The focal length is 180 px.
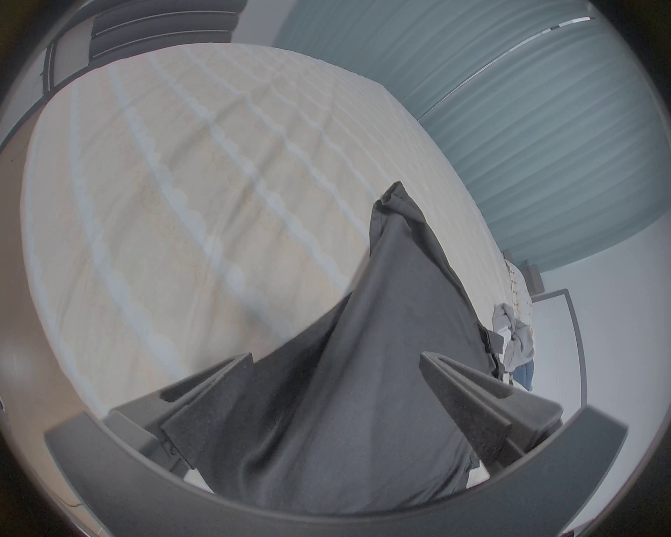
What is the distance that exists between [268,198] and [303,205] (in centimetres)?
3.7

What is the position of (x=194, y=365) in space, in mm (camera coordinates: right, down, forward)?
(-96, 66, 95)

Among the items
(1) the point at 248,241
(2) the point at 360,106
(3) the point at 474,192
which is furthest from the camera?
(3) the point at 474,192

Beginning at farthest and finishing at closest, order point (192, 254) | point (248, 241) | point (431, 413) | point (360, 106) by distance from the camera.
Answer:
point (360, 106)
point (431, 413)
point (248, 241)
point (192, 254)

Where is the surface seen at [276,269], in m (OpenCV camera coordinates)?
(-0.050, 0.000, 0.151)

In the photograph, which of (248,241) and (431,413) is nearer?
(248,241)

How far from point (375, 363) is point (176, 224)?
0.716 ft

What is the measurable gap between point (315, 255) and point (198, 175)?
136 mm

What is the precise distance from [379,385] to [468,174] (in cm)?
157.7

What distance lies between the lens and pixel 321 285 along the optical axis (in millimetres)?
169

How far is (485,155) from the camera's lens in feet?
3.061

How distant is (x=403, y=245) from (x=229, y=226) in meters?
0.215

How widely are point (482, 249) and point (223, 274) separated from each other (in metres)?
0.855

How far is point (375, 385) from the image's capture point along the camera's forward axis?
160 millimetres

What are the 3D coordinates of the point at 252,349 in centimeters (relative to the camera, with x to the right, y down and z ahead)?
(-6.1, 6.0, 12.0)

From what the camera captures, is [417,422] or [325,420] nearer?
[325,420]

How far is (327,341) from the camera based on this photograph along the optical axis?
0.148 metres

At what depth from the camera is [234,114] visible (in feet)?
0.545

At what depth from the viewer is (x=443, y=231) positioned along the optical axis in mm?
380

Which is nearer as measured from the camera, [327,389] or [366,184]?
[327,389]

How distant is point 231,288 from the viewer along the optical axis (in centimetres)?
12.6

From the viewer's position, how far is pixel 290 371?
0.123 meters

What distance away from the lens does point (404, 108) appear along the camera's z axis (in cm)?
80.6
